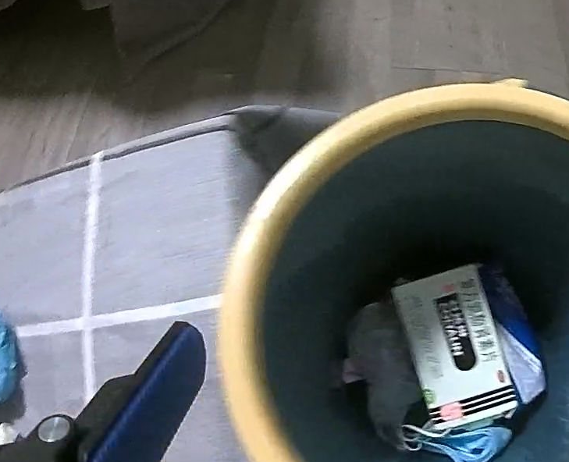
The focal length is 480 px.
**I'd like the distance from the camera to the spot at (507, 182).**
11.2 inches.

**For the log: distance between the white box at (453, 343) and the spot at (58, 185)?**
12.9 inches.

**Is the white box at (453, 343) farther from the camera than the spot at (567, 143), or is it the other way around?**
The white box at (453, 343).

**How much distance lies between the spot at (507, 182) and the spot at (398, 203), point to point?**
2.9 inches.

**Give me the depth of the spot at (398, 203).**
12.1 inches.

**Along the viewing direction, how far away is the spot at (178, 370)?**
4.0 inches.

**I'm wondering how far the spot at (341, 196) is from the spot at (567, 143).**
5.2 inches.

